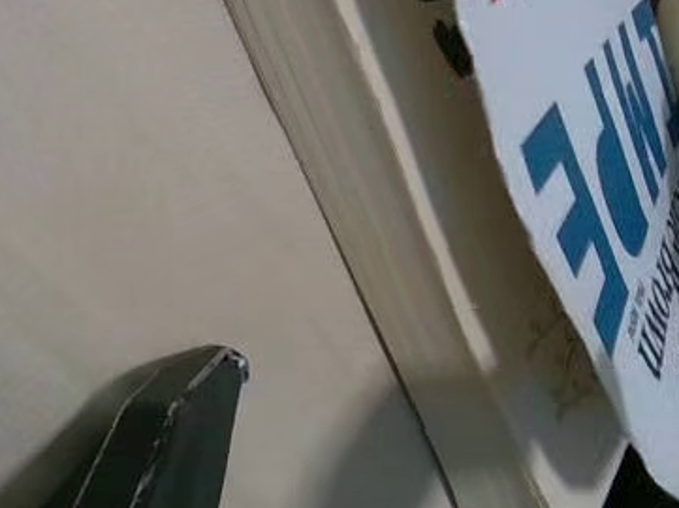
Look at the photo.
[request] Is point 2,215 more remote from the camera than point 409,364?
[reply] No
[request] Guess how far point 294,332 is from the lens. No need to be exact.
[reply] Approximately 122 millimeters
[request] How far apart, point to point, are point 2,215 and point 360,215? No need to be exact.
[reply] Approximately 53 millimeters
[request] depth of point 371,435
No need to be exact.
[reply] Approximately 134 millimeters
